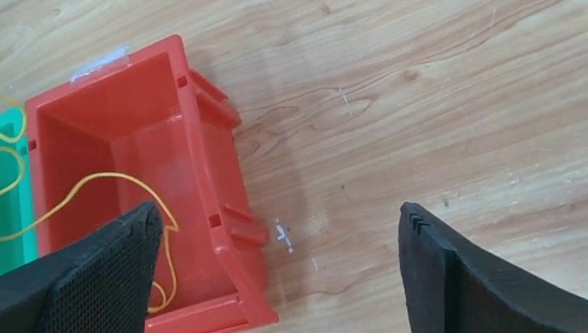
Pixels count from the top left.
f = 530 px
Q: Taking 10 in as the threshold, is the surface at [286, 294] beyond it from the camera? Answer yes or no.
A: yes
Q: How far from the camera would you say the surface at [518, 99] is? Answer in inches. Roughly is fine. Tell me briefly.
A: Depth: 13 in.
Q: depth check: the surface at [92, 92] vs the surface at [419, 244], which is farther
Answer in a sentence.
A: That would be the surface at [92, 92].
Q: is the surface at [142, 249] further away than 3 in from cam
Answer yes or no.
A: yes
